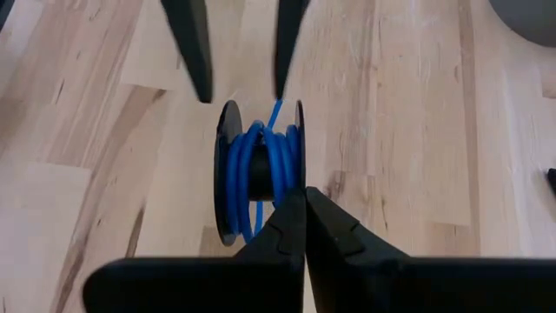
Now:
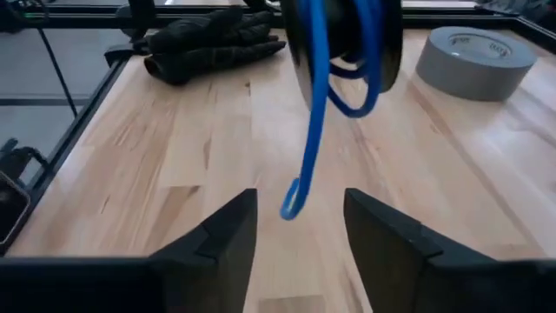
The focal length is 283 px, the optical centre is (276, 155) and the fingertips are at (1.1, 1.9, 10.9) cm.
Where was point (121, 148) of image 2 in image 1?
[77, 14]
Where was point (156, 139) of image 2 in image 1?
[122, 12]
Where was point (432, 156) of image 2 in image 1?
[435, 108]
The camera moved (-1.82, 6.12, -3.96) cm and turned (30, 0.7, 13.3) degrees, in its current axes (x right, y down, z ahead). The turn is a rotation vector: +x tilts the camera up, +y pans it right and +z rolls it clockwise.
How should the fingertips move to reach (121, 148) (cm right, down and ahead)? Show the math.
Match in image 1: (77, 14)
Lens distortion: small
Corrected for the turn = (77, 14) rotated by (-30, -0.7, -13.3) degrees = (77, 216)
Parallax in y = 216 − 148 = 68 px
Pixels from centre = 216 − 155 = 61 px
Depth = (focal length × move down − pixels from centre × move ahead) ÷ parallax = (283 × 6.12 − 61 × (-3.96)) ÷ 68 = (1731.96 − (-241.56)) ÷ 68 = 1973.52 ÷ 68 = 29.0 cm
Right of the camera ≈ -16.1 cm
Down from the camera ≈ -0.7 cm
From the fingertips = (right, down, depth) − fingertips = (-16.1, -0.7, 29.0) − (1.1, 1.9, 10.9) = (-17.2, -2.6, 18.1) cm
Is that point where the fingertips would close? no
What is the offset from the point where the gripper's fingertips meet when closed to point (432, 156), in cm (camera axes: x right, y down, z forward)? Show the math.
Match in image 1: (435, 108)
Lens distortion: small
Corrected for the turn = (435, 108) rotated by (-30, -0.7, -13.3) degrees = (436, 222)
Parallax in y = 222 − 156 = 66 px
Pixels from centre = 222 − 155 = 67 px
Depth = (focal length × move down − pixels from centre × move ahead) ÷ parallax = (283 × 6.12 − 67 × (-3.96)) ÷ 66 = (1731.96 − (-265.32)) ÷ 66 = 1997.28 ÷ 66 = 30.3 cm
Right of the camera = (x − centre x) × depth ÷ focal length = (432 − 276) × 30.3 ÷ 283 = 16.7 cm
Down from the camera = (y − centre y) × depth ÷ focal length = (156 − 155) × 30.3 ÷ 283 = 0.1 cm
From the fingertips = (right, down, depth) − fingertips = (16.7, 0.1, 30.3) − (1.1, 1.9, 10.9) = (15.6, -1.8, 19.4) cm
Is that point where the fingertips would close? no
